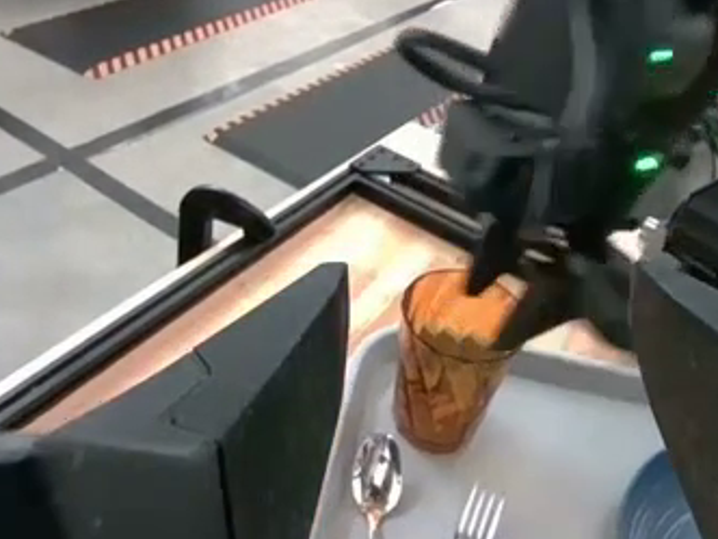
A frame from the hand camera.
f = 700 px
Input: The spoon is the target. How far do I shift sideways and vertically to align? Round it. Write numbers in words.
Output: left: five centimetres, down: thirty-one centimetres
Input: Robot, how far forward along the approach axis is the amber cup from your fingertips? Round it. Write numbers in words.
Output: thirty centimetres
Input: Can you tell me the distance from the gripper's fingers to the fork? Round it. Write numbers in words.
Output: forty-four centimetres
